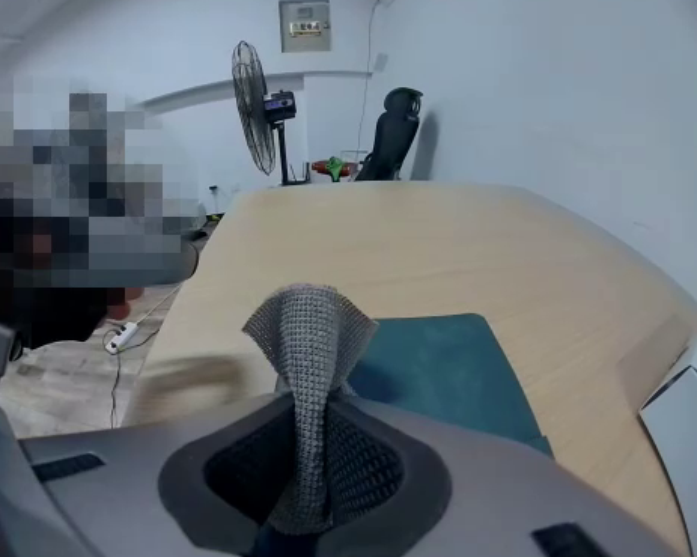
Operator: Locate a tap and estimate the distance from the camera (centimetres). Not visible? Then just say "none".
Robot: none
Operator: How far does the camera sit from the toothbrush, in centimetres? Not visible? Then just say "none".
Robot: none
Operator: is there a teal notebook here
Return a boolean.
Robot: true
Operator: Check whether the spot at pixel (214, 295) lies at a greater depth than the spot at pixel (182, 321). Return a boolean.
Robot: true
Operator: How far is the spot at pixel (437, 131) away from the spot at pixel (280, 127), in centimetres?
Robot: ~97.6 cm
